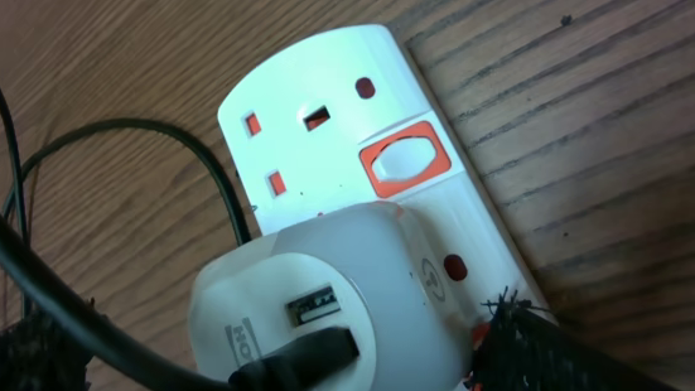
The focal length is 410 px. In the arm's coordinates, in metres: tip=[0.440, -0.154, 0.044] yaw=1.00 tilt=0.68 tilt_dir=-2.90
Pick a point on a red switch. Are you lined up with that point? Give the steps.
Red switch: pixel (482, 333)
Where the gripper would land if lowered straight down: (292, 322)
Gap right in the image ≈ 0.037 m
Gap up in the image ≈ -0.005 m
Image right, in the arm's axes = (cos(yaw), sin(yaw)) = (cos(1.00), sin(1.00)) = (0.540, 0.841)
Image up, in the arm's axes = (-sin(yaw), cos(yaw)) = (-0.841, 0.540)
Move = gap right × image right + gap up × image up = 0.037 × (0.540, 0.841) + (-0.005) × (-0.841, 0.540) = (0.024, 0.028) m
New position = tip + move = (0.440, -0.154) + (0.024, 0.028) = (0.464, -0.126) m
Distance to move = √(0.024² + 0.028²) = 0.037 m
Lined up (within 0.02 m)? 0.037 ≥ 0.02, so no
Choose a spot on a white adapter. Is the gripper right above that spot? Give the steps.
White adapter: pixel (309, 294)
Where the gripper would land if lowered straight down: (292, 322)
Gap right in the image ≈ 0.006 m
Gap up in the image ≈ 0.009 m
Image right, in the arm's axes = (cos(yaw), sin(yaw)) = (cos(1.00), sin(1.00)) = (0.540, 0.841)
Image up, in the arm's axes = (-sin(yaw), cos(yaw)) = (-0.841, 0.540)
Move = gap right × image right + gap up × image up = 0.006 × (0.540, 0.841) + 0.009 × (-0.841, 0.540) = (-0.004, 0.010) m
New position = tip + move = (0.440, -0.154) + (-0.004, 0.010) = (0.436, -0.144) m
Distance to move = √((-0.004)² + 0.010²) = 0.011 m
Lined up (within 0.02 m)? 0.011 < 0.02, so yes
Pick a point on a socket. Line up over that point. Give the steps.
Socket: pixel (327, 97)
Where the gripper would land if lowered straight down: (292, 322)
Gap right in the image ≈ -0.006 m, ignoring height (the point only appears right of the landing spot because of the viewpoint)
Gap up in the image ≈ 0.058 m
Image right, in the arm's axes = (cos(yaw), sin(yaw)) = (cos(1.00), sin(1.00)) = (0.540, 0.841)
Image up, in the arm's axes = (-sin(yaw), cos(yaw)) = (-0.841, 0.540)
Move = gap right × image right + gap up × image up = -0.006 × (0.540, 0.841) + 0.058 × (-0.841, 0.540) = (-0.052, 0.026) m
New position = tip + move = (0.440, -0.154) + (-0.052, 0.026) = (0.388, -0.128) m
Distance to move = √((-0.052)² + 0.026²) = 0.058 m
Lined up before the move (within 0.02 m)? 0.058 ≥ 0.02, so no
